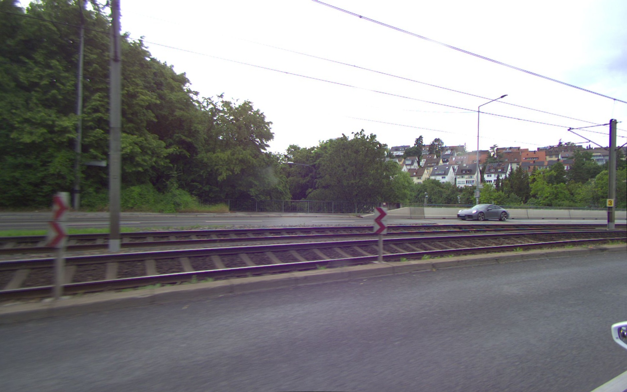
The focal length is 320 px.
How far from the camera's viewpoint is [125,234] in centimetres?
987

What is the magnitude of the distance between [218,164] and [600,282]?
859 inches

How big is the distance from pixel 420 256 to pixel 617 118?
1790 cm

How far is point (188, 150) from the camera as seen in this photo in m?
26.6

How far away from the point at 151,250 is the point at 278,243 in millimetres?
2894

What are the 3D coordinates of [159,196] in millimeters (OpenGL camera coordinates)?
(-11237, 115, -23174)

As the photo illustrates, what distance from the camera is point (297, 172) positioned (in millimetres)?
40391

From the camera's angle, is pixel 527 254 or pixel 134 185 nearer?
pixel 527 254

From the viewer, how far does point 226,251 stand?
7498mm

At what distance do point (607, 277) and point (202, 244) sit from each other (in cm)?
853

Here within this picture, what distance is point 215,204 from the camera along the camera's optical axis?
2310 cm

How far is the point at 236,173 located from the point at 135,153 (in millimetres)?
7503

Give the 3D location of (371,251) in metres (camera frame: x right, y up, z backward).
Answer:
(1.52, -1.38, -8.81)

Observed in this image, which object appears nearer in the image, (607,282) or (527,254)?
(607,282)

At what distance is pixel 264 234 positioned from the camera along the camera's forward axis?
10.6 meters

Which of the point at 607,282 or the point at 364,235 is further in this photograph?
the point at 364,235

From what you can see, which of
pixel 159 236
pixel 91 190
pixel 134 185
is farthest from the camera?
pixel 134 185

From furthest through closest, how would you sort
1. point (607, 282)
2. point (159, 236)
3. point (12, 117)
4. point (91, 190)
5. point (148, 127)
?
point (148, 127) → point (91, 190) → point (12, 117) → point (159, 236) → point (607, 282)

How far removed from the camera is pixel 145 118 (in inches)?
985

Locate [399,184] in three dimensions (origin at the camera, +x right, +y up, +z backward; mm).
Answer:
(8260, 1322, -31861)

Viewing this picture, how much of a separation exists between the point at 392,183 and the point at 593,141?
14.8m

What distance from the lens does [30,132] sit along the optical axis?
1728 cm

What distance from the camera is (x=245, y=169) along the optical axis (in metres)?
28.6
